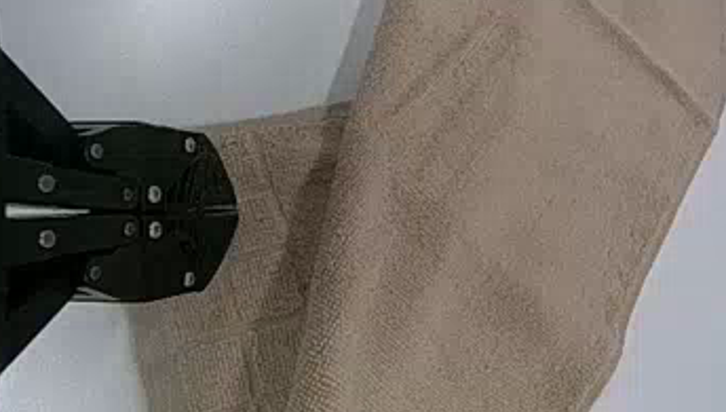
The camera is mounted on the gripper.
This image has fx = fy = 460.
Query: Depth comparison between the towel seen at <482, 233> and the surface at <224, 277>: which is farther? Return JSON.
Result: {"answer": "towel seen at <482, 233>"}
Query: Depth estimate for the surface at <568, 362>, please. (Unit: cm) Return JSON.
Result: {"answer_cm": 23.8}
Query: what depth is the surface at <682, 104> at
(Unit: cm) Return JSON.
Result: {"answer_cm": 30.9}
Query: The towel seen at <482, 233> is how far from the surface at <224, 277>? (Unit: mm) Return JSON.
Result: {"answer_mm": 131}
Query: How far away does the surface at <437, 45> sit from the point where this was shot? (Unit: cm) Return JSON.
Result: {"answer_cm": 25.8}
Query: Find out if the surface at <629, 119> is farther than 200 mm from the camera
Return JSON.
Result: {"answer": true}
